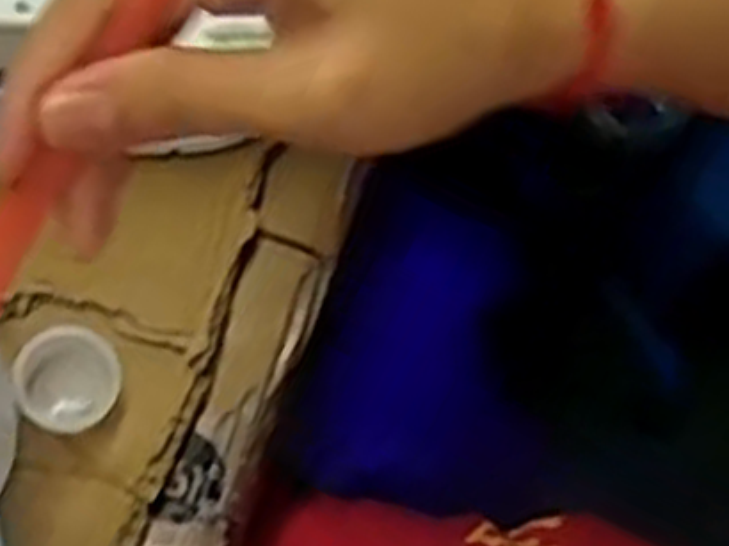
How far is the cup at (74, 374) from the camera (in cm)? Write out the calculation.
Edge pixels: (11, 380), (123, 380)
Actual size: about 3.8 cm
Apparent size = 123 - 11 = 112 px
Focal length: about 1320 px
Depth = focal length * actual size / apparent size = 1320 * 3.8 / 112 = 44.8 cm
